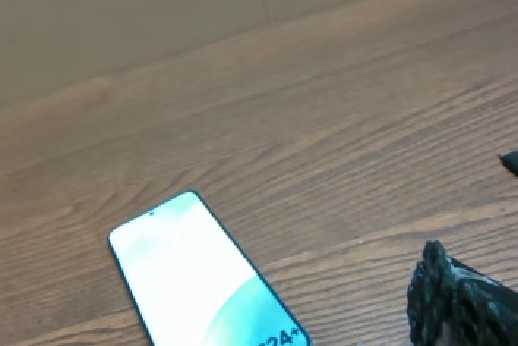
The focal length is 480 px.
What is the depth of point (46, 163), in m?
0.478
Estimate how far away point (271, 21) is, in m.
0.628
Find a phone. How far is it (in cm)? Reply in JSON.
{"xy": [218, 323], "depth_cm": 26.5}
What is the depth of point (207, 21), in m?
0.616
